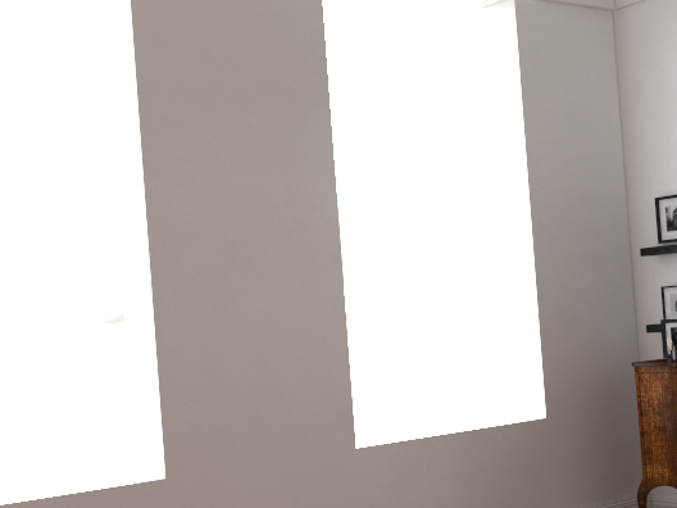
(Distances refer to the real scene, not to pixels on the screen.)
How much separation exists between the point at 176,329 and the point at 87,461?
1316 cm

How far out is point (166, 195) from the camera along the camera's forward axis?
585 cm

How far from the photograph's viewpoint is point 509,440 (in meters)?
7.32

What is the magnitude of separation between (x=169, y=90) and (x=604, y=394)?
3.83m

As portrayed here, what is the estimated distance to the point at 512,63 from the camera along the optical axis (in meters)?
7.74

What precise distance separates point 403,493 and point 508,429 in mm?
974

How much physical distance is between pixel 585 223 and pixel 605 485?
5.87 feet

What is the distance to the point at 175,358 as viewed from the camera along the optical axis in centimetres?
579

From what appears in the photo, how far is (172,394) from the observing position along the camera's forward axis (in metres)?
5.76

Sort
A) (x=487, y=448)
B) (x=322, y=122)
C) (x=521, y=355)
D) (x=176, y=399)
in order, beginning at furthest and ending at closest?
(x=521, y=355) > (x=487, y=448) > (x=322, y=122) > (x=176, y=399)

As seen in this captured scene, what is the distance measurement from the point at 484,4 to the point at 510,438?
2890 mm

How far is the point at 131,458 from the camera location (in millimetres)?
18189

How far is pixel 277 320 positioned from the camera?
624 centimetres

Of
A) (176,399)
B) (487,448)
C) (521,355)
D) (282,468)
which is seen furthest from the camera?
(521,355)

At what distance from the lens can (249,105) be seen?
625 cm

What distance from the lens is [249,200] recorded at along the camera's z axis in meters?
6.19

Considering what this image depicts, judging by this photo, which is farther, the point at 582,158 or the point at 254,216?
the point at 582,158

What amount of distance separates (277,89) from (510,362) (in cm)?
263

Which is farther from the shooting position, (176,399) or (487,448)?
(487,448)

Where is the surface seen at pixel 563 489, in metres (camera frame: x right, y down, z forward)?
(1.48, 1.56, 7.60)

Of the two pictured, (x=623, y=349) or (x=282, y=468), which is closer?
(x=282, y=468)

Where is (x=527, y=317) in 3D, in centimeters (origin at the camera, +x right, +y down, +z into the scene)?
(124, 42, 767)

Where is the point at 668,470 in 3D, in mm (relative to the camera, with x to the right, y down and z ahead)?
(2063, 1361, 7304)
